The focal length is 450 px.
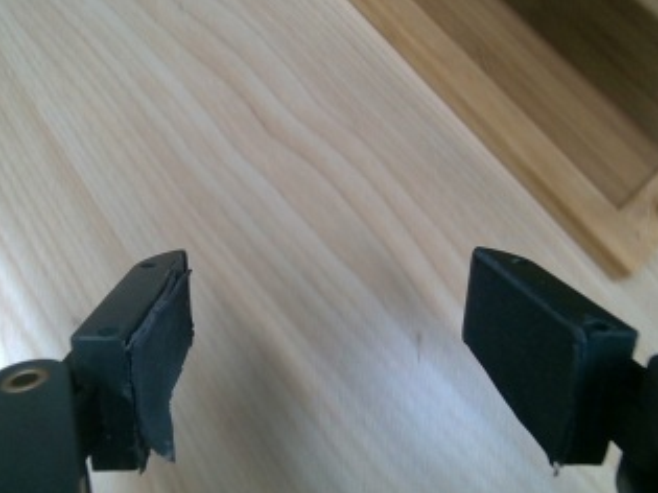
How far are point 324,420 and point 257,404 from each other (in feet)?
0.07

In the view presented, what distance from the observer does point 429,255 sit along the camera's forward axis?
0.18 meters

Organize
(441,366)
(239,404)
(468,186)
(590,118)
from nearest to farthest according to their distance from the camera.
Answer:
1. (239,404)
2. (441,366)
3. (468,186)
4. (590,118)

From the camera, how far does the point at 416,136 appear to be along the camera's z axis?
0.20 m

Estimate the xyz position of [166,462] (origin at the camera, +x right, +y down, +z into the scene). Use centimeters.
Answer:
(-4.6, 6.2, 12.5)

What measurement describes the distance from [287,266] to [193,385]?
0.165 feet

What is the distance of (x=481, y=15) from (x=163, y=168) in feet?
0.61

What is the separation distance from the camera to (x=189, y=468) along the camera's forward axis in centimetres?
12.6

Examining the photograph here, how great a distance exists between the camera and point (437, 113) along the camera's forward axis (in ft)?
0.68

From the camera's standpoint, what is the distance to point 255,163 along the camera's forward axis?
0.17 meters

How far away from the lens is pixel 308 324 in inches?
6.01

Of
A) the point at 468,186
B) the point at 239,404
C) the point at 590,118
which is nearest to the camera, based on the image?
the point at 239,404

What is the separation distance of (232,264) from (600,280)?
152 millimetres

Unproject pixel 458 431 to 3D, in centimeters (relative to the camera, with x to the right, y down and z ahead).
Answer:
(4.3, 6.1, 15.4)

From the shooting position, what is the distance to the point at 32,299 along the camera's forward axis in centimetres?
13.0

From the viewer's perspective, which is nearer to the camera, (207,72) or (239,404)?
(239,404)

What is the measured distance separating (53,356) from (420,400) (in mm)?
117

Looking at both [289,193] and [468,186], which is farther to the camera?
[468,186]

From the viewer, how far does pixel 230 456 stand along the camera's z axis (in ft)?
0.43

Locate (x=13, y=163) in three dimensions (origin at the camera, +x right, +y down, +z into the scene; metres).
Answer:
(-0.106, -0.028, 0.143)

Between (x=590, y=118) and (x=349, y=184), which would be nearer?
(x=349, y=184)

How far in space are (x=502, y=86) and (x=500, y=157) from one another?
0.04 meters

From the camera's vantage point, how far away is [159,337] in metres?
0.07
